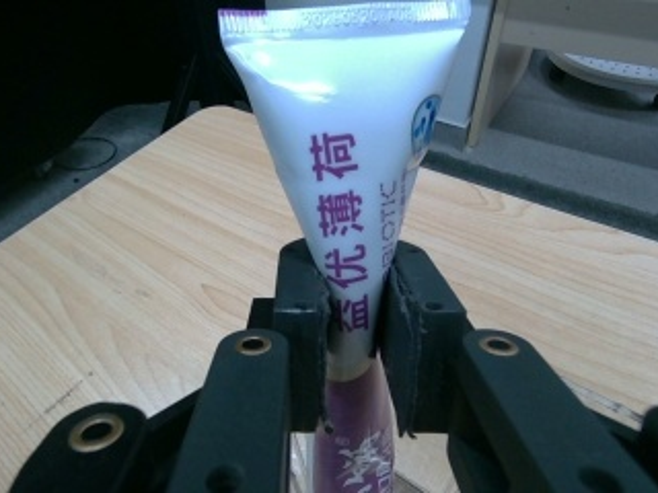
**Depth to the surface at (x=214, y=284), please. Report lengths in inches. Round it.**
11 inches

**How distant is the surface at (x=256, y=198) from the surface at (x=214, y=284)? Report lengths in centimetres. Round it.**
9 centimetres

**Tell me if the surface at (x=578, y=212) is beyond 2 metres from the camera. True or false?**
False

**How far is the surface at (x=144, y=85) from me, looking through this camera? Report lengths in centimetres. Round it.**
151 centimetres

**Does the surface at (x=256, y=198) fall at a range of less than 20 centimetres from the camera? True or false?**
False

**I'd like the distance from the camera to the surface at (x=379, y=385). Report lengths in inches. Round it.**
4 inches

